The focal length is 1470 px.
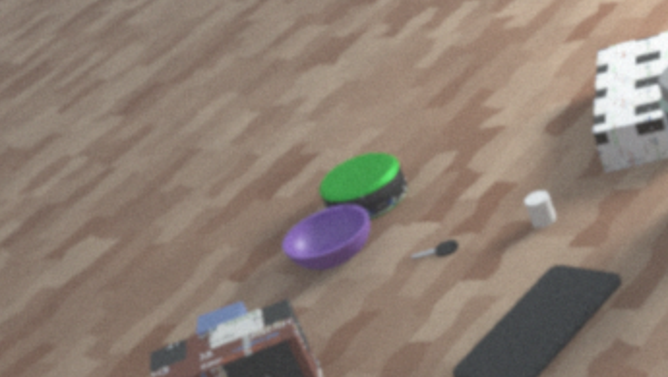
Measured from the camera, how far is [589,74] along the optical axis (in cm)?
155.1

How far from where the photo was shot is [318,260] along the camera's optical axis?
1365mm

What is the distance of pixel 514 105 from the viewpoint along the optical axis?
1.553m

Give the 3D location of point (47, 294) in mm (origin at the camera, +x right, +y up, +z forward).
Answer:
(-303, -113, 1569)

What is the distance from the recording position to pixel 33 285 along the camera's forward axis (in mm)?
1601

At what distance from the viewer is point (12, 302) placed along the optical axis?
5.195ft

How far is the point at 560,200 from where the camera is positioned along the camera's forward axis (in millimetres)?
1349

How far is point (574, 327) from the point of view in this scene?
3.787 feet

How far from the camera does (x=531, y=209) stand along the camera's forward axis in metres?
1.312

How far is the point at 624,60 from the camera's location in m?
1.445
